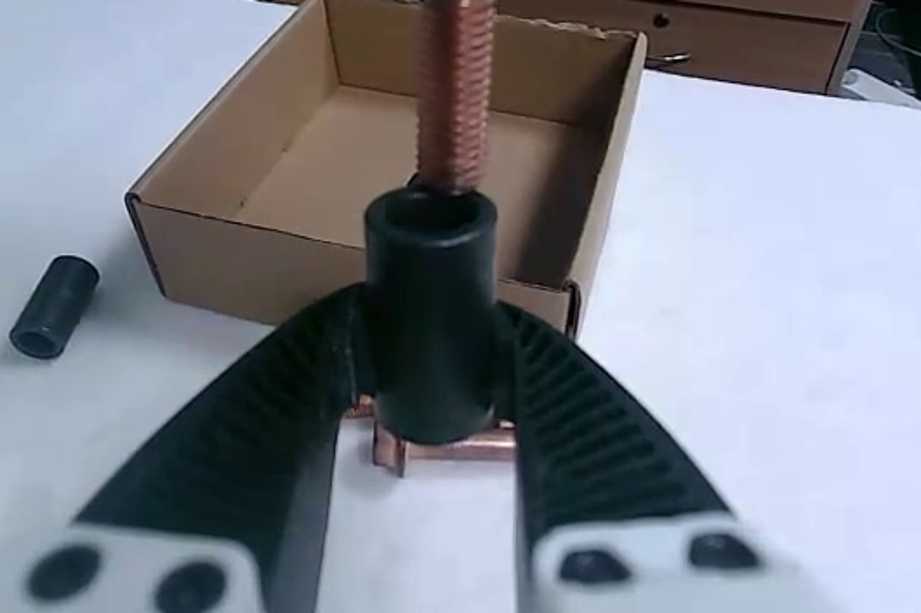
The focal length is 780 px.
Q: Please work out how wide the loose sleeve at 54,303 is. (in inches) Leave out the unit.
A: 0.7
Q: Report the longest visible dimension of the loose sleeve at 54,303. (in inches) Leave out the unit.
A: 1.5
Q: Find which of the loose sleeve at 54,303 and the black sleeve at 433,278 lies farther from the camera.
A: loose sleeve
